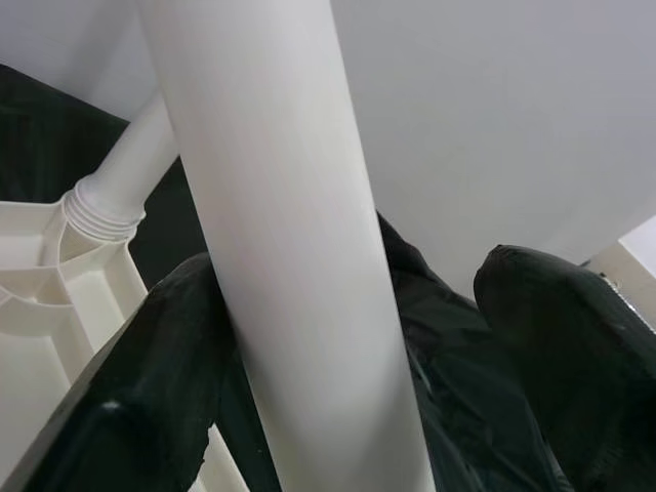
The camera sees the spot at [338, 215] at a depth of 7.3 centimeters.
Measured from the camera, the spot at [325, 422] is 7.7 centimeters away.
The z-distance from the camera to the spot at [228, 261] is 7.5 centimeters.
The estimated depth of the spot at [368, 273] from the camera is 7.7 centimeters.
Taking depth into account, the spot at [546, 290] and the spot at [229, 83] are 6.4 centimeters apart.
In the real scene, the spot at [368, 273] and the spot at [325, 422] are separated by 2.9 centimeters, point to point.
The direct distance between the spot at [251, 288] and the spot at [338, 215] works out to 2.0 centimeters.
